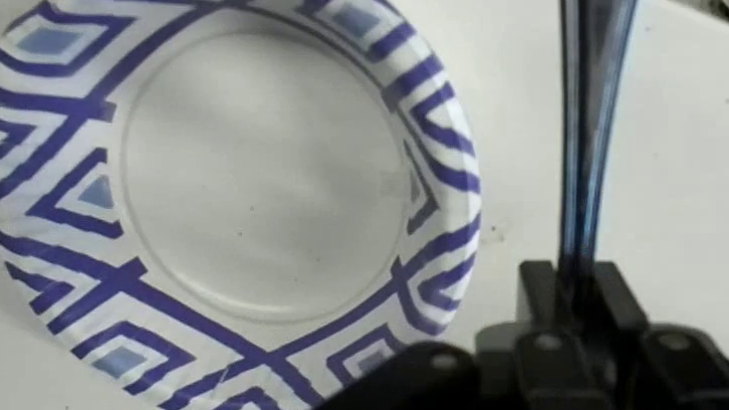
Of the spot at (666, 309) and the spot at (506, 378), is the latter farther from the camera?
No

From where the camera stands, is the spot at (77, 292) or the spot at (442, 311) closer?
The nearer one is the spot at (442, 311).

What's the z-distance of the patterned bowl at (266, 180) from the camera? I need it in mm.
Its depth is about 250 millimeters.

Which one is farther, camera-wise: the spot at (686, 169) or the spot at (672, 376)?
The spot at (686, 169) sits farther back.

